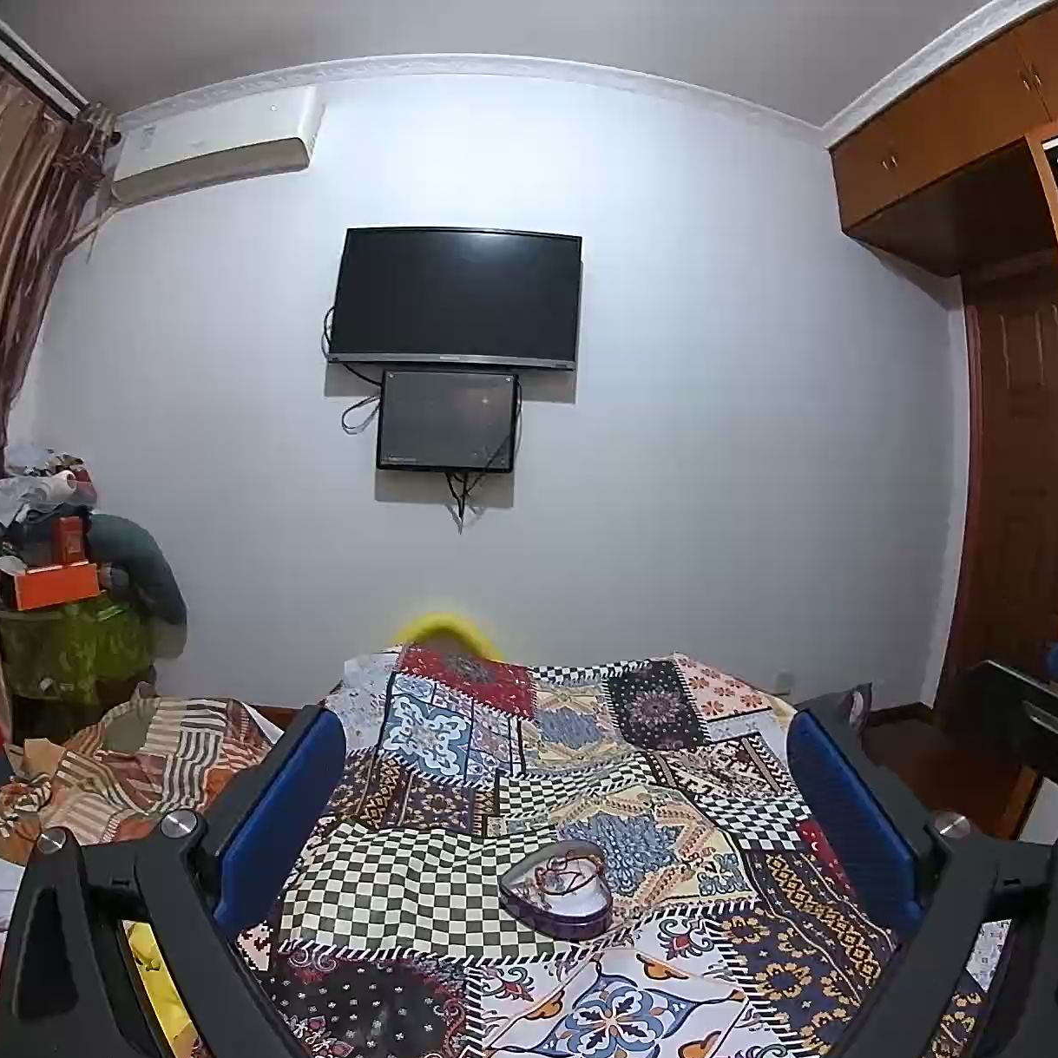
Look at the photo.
- Range to the purple heart-shaped jewelry box? Give it in metres. Leave out the unit.
= 0.41
- So how far is the wooden door located at (1015,539) from the patchwork bedspread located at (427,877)? Give it in metres. Leave out the unit.
= 2.23
- I'm trying to tell which is farther from the camera, the TV or the patchwork bedspread.
= TV
- Let's figure out how wide the smaller screen is. Give it in metres. Leave out the unit.
= 0.41
- Give me the depth of the smaller screen. Give it in metres. Leave out the unit.
= 1.46
- Compute the depth of the wooden door in camera coordinates. Give it in metres. Leave out the unit.
= 1.54
